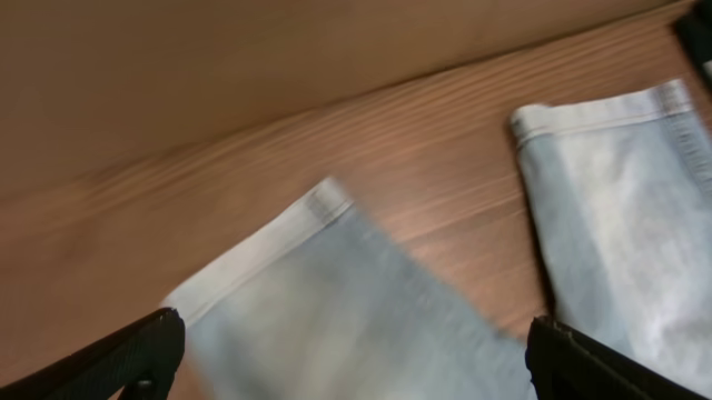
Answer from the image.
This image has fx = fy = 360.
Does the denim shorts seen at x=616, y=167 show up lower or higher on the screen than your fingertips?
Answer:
higher
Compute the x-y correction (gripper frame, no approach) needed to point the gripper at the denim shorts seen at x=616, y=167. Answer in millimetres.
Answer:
right: 271mm / down: 60mm
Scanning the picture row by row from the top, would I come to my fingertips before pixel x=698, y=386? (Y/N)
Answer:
Y
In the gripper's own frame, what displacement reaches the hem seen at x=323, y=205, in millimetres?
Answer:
left: 34mm / down: 89mm / forward: 250mm
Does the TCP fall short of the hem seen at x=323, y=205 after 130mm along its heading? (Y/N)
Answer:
Y
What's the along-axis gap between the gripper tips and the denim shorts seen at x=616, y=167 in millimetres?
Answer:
approx. 281mm
